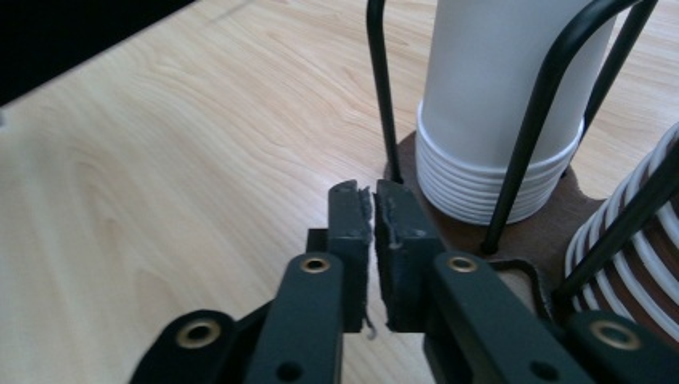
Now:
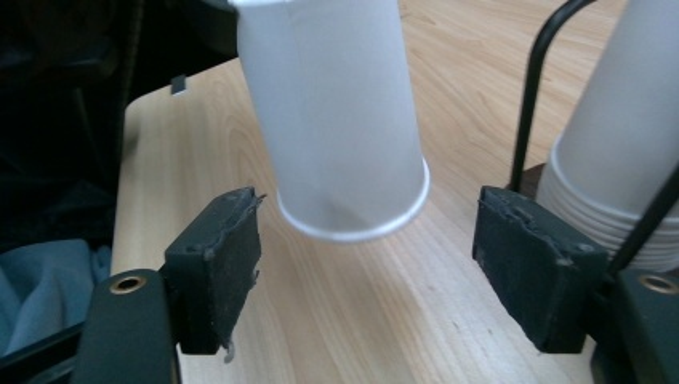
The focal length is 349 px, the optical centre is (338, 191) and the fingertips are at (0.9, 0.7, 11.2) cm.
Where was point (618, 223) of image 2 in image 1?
[490, 179]
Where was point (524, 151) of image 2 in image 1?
[391, 117]
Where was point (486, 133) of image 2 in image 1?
[359, 109]
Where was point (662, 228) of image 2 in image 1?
[527, 175]
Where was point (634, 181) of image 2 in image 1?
[494, 136]
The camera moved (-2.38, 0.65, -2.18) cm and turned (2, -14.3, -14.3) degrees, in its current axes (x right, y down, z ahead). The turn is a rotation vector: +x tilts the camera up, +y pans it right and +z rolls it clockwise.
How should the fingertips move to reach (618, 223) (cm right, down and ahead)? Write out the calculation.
Same point in image 1: (490, 179)
Lens distortion: small
Corrected for the turn = (490, 179) rotated by (-2, 14.3, 14.3) degrees = (605, 246)
Shift in y = 246 - 223 = 23 px
Pixels from centre = 246 - 191 = 55 px
Depth = (focal length · move down - pixels from centre · move ahead) / shift = (349 · 0.65 - 55 · (-2.18)) / 23 = (226.85 - (-119.9)) / 23 = 346.75 / 23 = 15.1 cm
Right of the camera ≈ 12.3 cm
Down from the camera ≈ 1.4 cm
Offset = (right, down, depth) - fingertips = (12.3, 1.4, 15.1) - (0.9, 0.7, 11.2) = (11.4, 0.7, 3.9) cm
Between the fingers? no
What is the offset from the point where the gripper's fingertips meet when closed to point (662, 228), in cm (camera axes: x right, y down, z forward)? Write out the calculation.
Same point in image 1: (527, 175)
Lens distortion: small
Corrected for the turn = (527, 175) rotated by (-2, 14.3, 14.3) degrees = (656, 254)
Shift in y = 254 - 228 = 26 px
Pixels from centre = 254 - 191 = 63 px
Depth = (focal length · move down - pixels from centre · move ahead) / shift = (349 · 0.65 - 63 · (-2.18)) / 26 = (226.85 - (-137.34)) / 26 = 364.19 / 26 = 14.0 cm
Right of the camera = (x - centre x) · depth / focal length = (662 - 338) · 14.0 / 349 = 13.0 cm
Down from the camera = (y - centre y) · depth / focal length = (228 - 191) · 14.0 / 349 = 1.5 cm
Offset = (right, down, depth) - fingertips = (13.0, 1.5, 14.0) - (0.9, 0.7, 11.2) = (12.1, 0.8, 2.8) cm
Between the fingers? no
